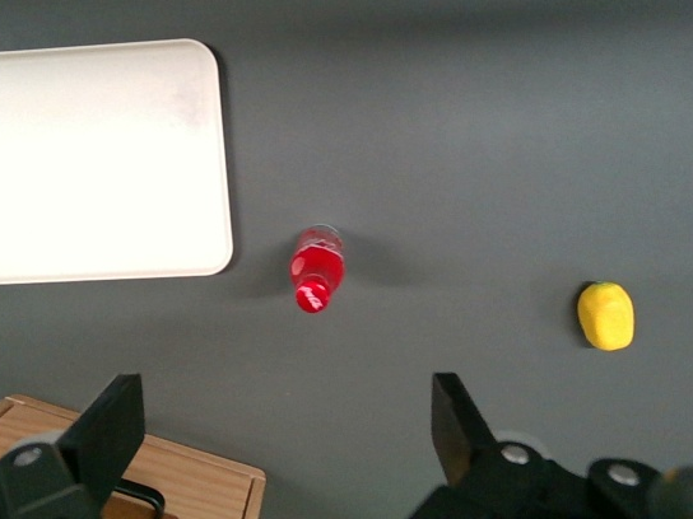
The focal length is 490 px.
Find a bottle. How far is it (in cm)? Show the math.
Pixel: (316, 266)
Edge pixels: (289, 269), (344, 269)
Apparent size = 344 - 289 = 55 px
Real size: about 5.1 cm
Depth = focal length * real size / apparent size = 490 * 5.1 / 55 = 45.4 cm
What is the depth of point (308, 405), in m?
0.607
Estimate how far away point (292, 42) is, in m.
0.538
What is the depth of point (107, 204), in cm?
57.3
